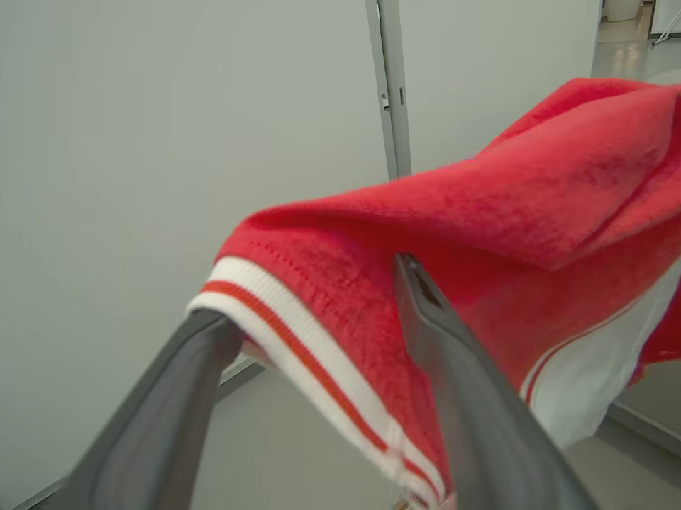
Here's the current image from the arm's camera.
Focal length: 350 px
The spot at (616, 221) is how far from the camera, in inches? Roughly is fine. Tell me briefly.
=> Depth: 5 inches.
The spot at (610, 40) is further than the spot at (132, 69) by how much, in inches? Roughly is fine. Tell me briefly.
=> Around 113 inches deeper.
I need to know which of the spot at (93, 151) and the spot at (6, 139) is farther from the camera. Answer in a sentence.
=> The spot at (93, 151), it's more distant.
The spot at (425, 299) and the spot at (114, 163): which one is nearer to the camera? Answer in a sentence.
=> It looks like the spot at (425, 299) is nearer.
Please compute the straight-line distance between the spot at (6, 139) and the spot at (132, 69). Measure in inches. Roughly is fine. Tell me briefly.
=> Somewhere around 7 inches.
